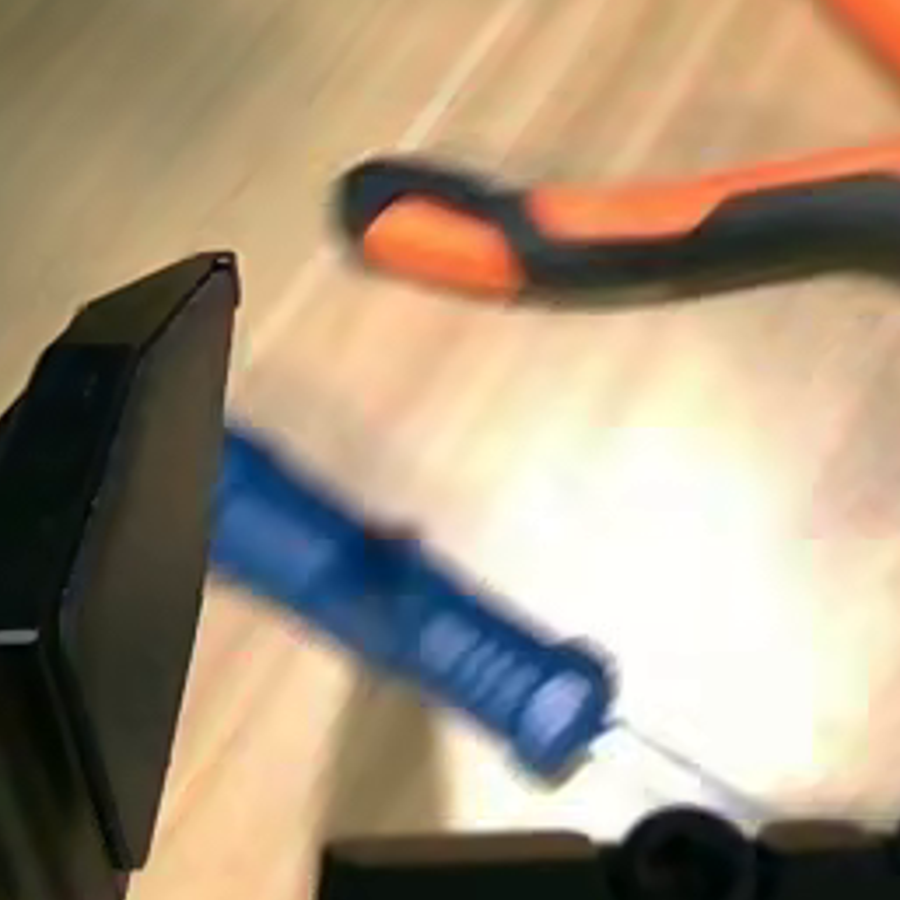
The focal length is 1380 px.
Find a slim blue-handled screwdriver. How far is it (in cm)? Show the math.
Location: (407, 614)
Opposite edges: (437, 707), (504, 604)
Size in pixels = √((504 − 437)² + (707 − 604)²) = 123 px
True size ≈ 1.7 cm
Distance = focal length × true size / size in pixels = 1380 × 1.7 / 123 = 19.1 cm
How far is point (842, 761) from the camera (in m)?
0.192
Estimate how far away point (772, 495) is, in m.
0.209
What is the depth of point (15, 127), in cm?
23.7
